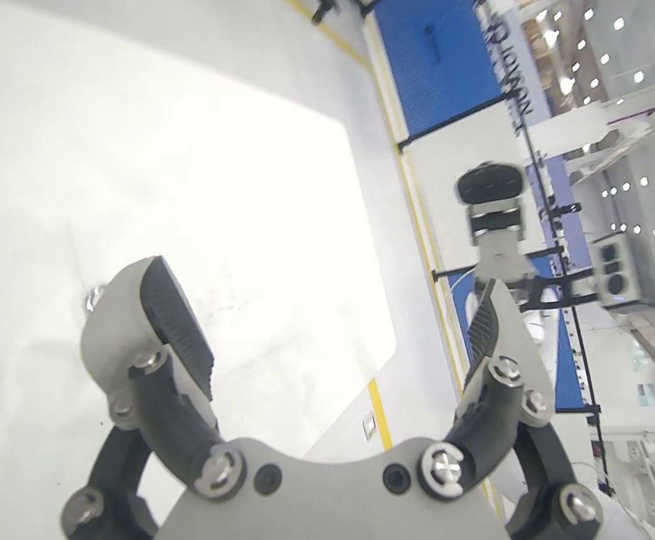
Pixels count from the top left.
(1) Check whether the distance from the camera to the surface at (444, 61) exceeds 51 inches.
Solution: yes
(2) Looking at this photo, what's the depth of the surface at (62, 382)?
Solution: approximately 10.1 inches
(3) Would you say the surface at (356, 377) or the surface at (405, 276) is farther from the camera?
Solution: the surface at (405, 276)
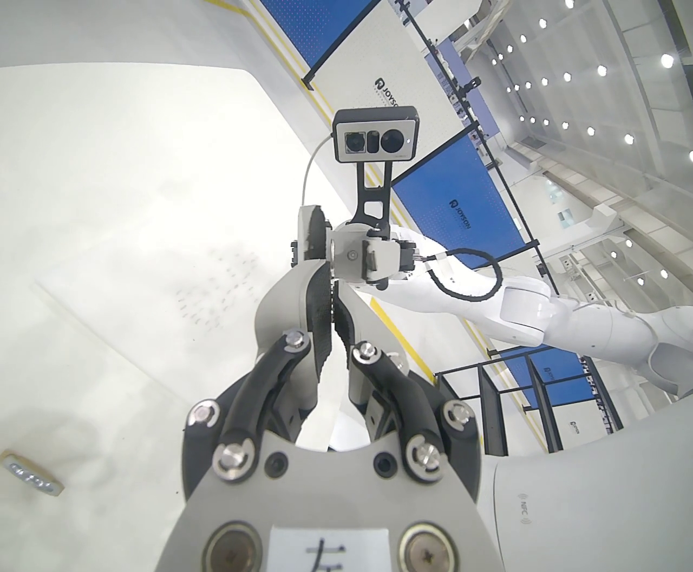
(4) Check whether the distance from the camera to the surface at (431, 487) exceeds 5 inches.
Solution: no
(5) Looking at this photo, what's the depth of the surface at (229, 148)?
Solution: approximately 17.5 inches
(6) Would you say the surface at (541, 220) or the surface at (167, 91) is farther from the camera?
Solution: the surface at (541, 220)
